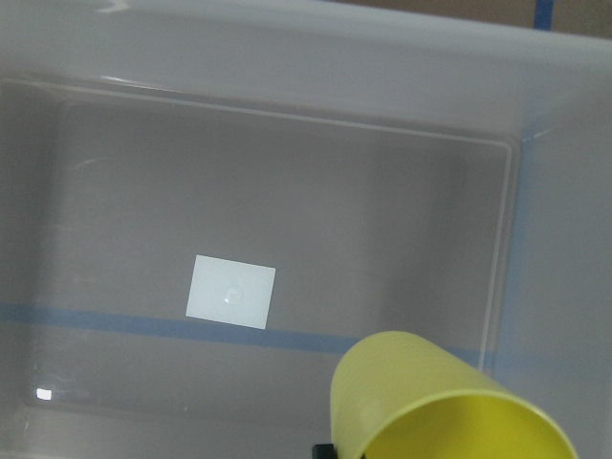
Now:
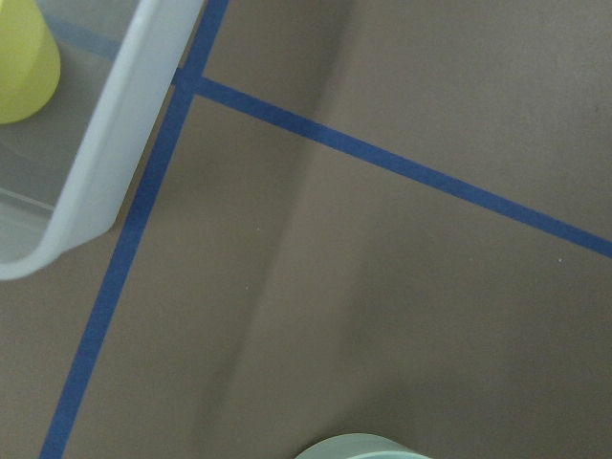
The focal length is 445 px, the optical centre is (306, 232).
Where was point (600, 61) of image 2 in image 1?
out of view
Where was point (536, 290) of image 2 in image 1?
out of view
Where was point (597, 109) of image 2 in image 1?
out of view
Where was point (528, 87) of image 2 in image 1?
out of view
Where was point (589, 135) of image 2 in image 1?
out of view
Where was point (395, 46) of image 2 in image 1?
out of view
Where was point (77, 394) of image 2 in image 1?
out of view
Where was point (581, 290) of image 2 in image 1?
out of view
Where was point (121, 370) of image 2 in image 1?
out of view
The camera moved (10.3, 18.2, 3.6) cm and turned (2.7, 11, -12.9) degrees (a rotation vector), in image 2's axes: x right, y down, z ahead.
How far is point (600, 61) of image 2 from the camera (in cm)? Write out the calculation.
In image 1: out of view, so can't triangulate
Depth ≈ 27.3 cm
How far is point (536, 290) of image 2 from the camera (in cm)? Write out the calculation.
In image 1: out of view, so can't triangulate
Depth ≈ 26.3 cm
